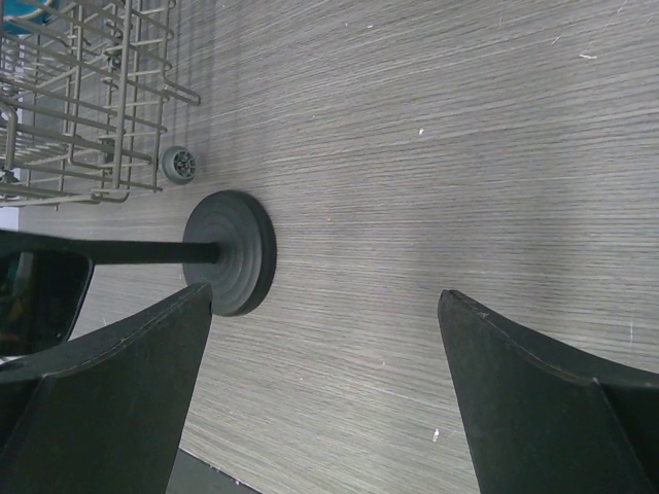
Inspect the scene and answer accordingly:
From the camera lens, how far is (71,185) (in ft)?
1.825

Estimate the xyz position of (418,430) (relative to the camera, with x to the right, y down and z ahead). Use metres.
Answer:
(0.056, 0.119, 0.258)

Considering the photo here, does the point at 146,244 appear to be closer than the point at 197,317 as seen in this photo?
No

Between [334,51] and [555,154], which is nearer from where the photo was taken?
[555,154]

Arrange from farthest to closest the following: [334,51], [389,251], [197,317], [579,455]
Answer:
1. [334,51]
2. [389,251]
3. [197,317]
4. [579,455]

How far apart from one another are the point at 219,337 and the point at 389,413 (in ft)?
0.579

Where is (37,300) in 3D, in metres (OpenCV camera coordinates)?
(-0.162, 0.030, 0.220)

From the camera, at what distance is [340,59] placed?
0.983ft

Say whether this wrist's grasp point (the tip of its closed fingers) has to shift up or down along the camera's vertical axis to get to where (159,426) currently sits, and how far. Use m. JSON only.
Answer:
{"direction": "down", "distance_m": 0.029}

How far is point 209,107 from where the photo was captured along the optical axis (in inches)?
15.25

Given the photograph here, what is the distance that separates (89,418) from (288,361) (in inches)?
10.05

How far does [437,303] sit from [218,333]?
0.213 m

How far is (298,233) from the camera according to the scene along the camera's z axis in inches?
12.58

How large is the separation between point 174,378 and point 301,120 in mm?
248

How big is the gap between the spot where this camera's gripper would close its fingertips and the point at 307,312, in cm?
16.7

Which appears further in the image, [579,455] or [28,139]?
[28,139]

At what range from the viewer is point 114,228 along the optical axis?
1.595ft

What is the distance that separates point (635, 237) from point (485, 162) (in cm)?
8.5

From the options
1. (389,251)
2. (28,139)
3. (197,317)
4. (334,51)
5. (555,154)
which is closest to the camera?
(197,317)

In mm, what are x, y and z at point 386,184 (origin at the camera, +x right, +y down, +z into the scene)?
(38, -42, 275)

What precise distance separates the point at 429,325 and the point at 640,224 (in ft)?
0.405

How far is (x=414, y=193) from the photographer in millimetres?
263

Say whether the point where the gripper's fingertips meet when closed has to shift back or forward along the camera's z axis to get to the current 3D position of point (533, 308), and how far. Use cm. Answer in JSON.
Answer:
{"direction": "forward", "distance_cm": 7.2}

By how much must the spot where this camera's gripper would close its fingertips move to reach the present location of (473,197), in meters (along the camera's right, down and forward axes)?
(0.088, -0.048, 0.092)

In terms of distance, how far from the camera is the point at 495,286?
233mm

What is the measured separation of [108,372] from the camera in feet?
0.266

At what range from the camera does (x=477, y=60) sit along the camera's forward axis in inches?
9.50
